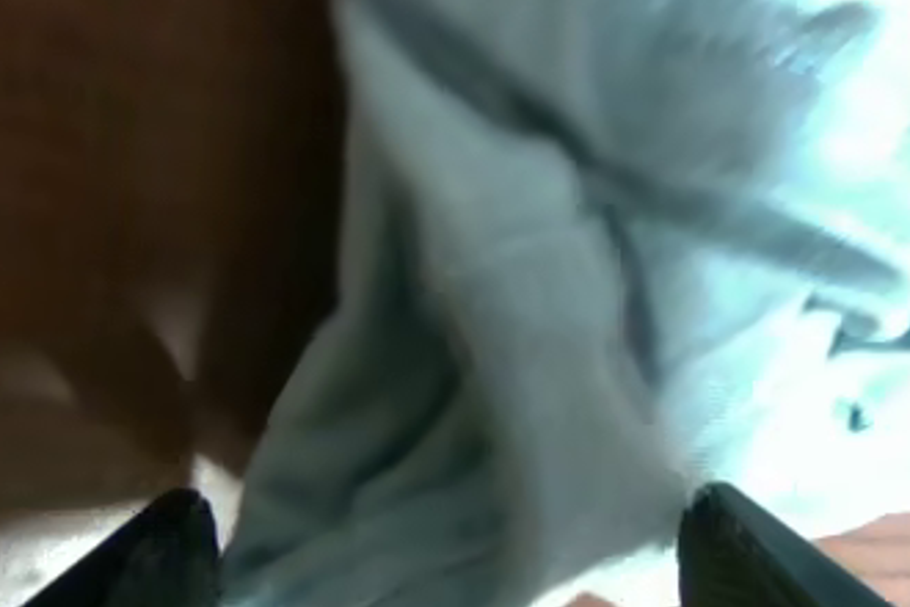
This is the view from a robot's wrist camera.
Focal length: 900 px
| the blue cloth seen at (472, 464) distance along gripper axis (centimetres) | 1 |
